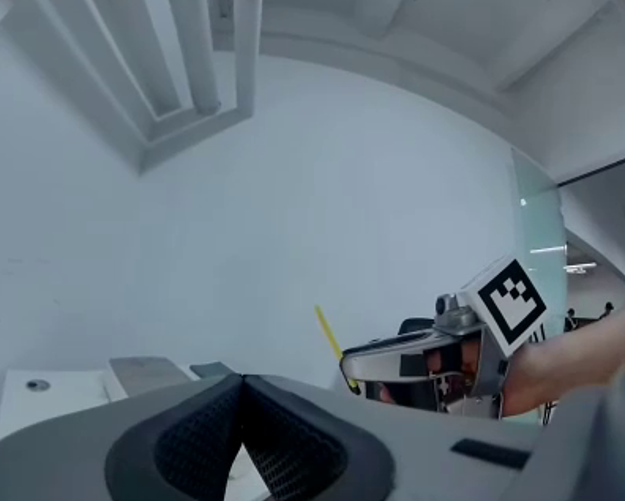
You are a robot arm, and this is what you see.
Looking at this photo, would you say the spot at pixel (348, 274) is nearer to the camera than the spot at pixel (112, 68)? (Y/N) N
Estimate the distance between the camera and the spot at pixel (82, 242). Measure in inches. Along the camera's viewing axis, the spot at pixel (82, 242) is 23.9 inches out.
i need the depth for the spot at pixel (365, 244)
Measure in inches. From where the picture was taken, the spot at pixel (365, 244) is about 48.4 inches away.
